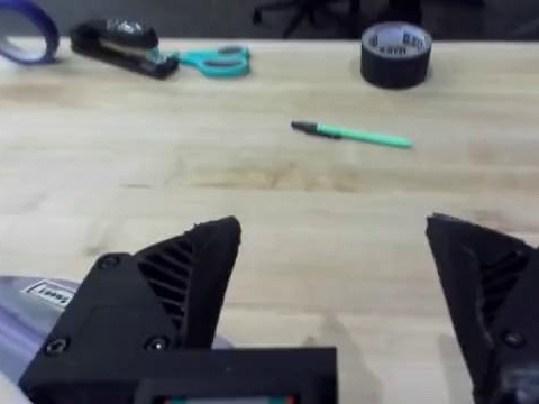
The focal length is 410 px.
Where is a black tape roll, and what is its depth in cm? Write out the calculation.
Position in the image: (396, 43)
Edge pixels: (362, 54), (429, 56)
Span in pixels = √((429 − 362)² + (56 − 54)²) = 67 px
Physical span ≈ 8.7 cm
Distance from the camera = focal length × physical span ÷ span in pixels = 410 × 8.7 ÷ 67 = 53.2 cm
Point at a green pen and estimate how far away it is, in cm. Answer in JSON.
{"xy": [334, 132], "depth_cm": 48.5}
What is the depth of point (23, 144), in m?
0.494
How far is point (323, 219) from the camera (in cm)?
40.9
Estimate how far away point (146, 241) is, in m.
0.396
